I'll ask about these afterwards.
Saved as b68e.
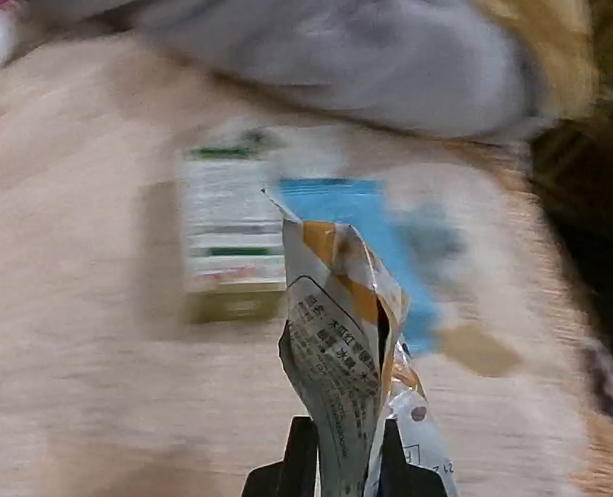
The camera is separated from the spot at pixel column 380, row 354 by 3 inches.
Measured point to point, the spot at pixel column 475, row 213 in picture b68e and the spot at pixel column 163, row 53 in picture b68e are 11 inches apart.
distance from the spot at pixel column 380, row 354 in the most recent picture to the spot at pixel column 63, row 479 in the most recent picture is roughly 6 inches
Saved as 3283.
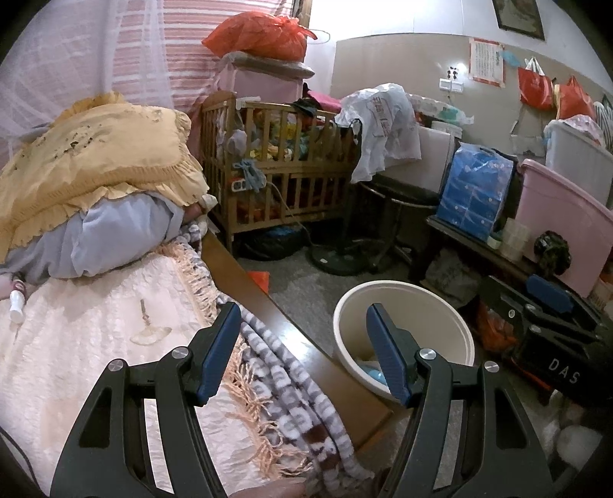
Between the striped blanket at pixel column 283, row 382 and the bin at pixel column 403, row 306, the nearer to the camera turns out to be the striped blanket.
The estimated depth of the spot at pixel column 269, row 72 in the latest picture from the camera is 41 inches.
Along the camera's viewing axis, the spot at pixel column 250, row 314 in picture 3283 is 13 inches out.
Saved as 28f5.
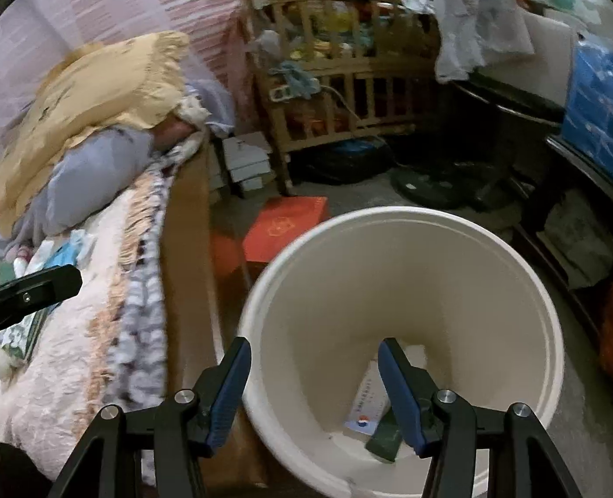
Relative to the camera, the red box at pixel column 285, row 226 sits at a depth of 32 inches.
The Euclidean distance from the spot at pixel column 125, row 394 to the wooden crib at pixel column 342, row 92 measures 42 inches.
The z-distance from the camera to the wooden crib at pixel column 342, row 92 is 35 inches.
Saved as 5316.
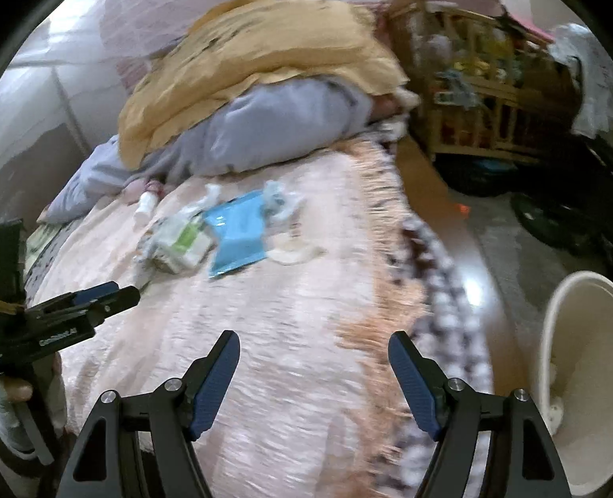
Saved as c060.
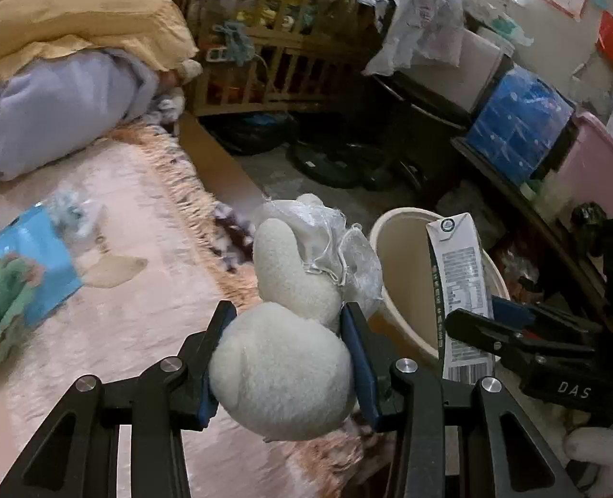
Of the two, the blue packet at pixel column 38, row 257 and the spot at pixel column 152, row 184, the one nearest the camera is the blue packet at pixel column 38, row 257.
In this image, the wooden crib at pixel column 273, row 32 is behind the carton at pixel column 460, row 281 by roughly 25 inches.
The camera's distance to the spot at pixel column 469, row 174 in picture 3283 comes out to 30 inches.
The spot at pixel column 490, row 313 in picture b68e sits 11 inches from the camera.
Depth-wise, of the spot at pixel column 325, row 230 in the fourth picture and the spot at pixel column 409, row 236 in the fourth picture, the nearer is the spot at pixel column 409, row 236 in the fourth picture.
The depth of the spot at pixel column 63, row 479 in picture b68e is 6 inches.
